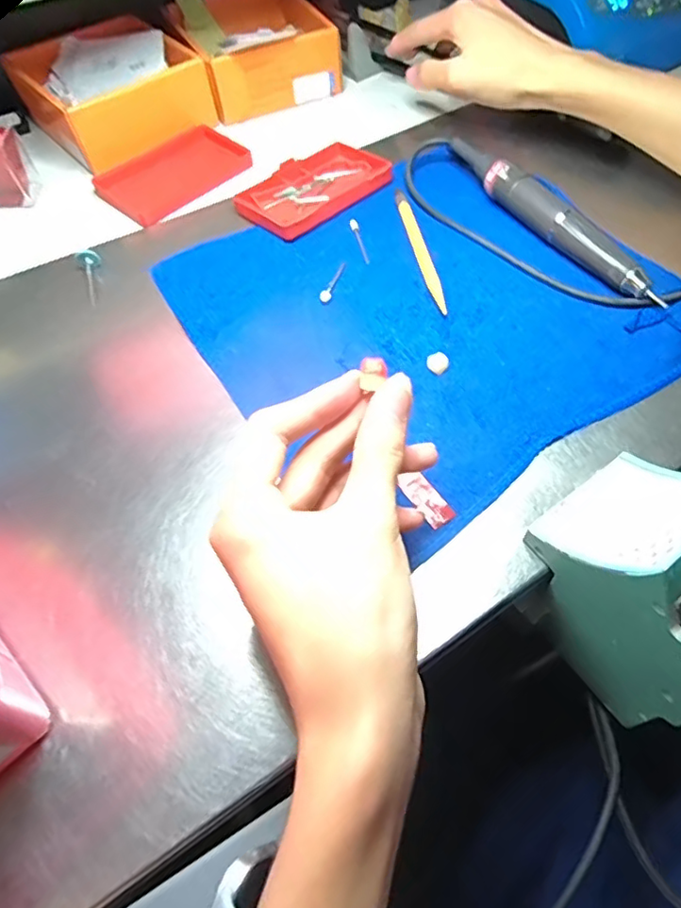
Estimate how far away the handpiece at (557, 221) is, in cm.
41.1
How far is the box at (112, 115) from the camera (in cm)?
47.9
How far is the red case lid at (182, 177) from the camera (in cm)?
46.2
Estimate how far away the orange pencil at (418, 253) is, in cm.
40.7
